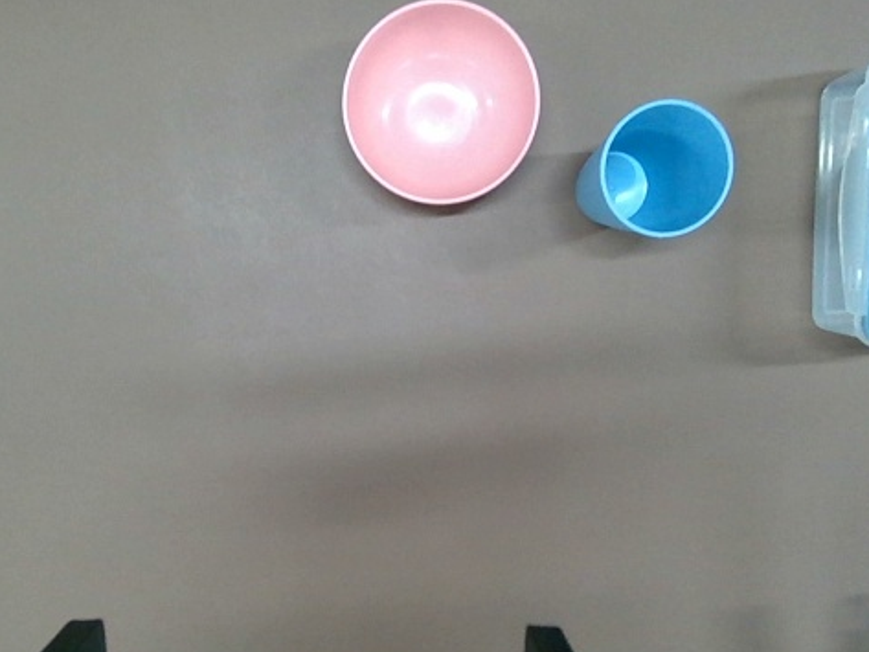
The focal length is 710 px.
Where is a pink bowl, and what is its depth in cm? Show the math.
Pixel: (443, 83)
Endpoints: (344, 101), (539, 101)
Size in the image = 539 - 344 = 195 px
Physical size ≈ 13.5 cm
Depth = focal length * physical size / size in the image = 710 * 13.5 / 195 = 49.2 cm
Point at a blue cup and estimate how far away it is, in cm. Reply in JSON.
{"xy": [660, 175], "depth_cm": 51.9}
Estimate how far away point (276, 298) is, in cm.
56.2
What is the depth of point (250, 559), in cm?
59.2
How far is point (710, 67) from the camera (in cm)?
53.3
